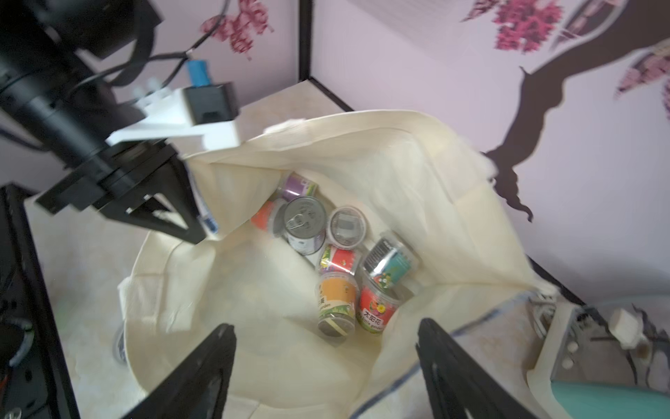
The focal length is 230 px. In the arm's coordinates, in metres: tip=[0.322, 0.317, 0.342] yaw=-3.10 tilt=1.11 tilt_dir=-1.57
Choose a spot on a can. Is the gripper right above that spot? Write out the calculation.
Can: at (305, 211)
Going straight down, the gripper lands at: (309, 376)
Offset right in the picture ≈ -0.022 m
Offset up in the picture ≈ 0.218 m
Picture right, in the arm's axes = (cos(yaw), sin(yaw)) = (cos(-3.10), sin(-3.10)) = (-0.999, -0.042)
Picture up, in the arm's axes = (-sin(yaw), cos(yaw)) = (0.042, -0.999)
Move = offset right * picture right + offset up * picture up = -0.022 * (-0.999, -0.042) + 0.218 * (0.042, -0.999) = (0.031, -0.217) m
Target = tip + move = (0.322, 0.317) + (0.031, -0.217) = (0.353, 0.100) m
Distance to move = sqrt(0.031^2 + (-0.217)^2) = 0.219 m
Lined up (within 0.02 m)? 0.219 >= 0.02, so no
